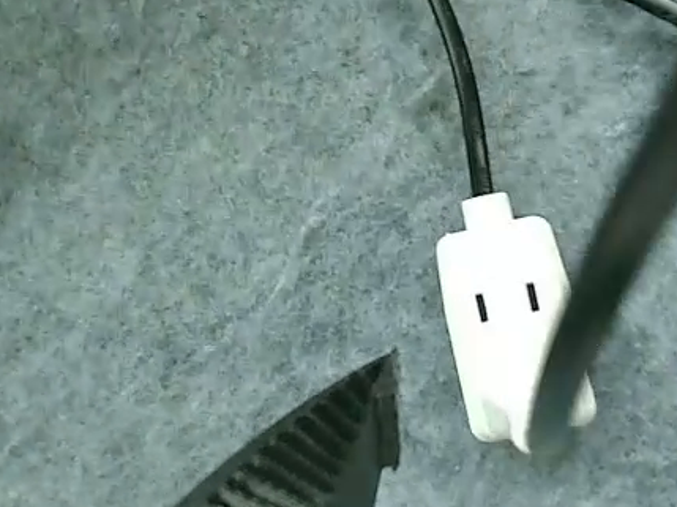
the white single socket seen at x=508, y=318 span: 55 mm
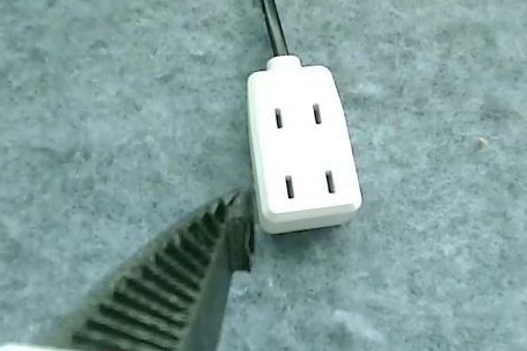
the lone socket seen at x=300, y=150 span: 57 mm
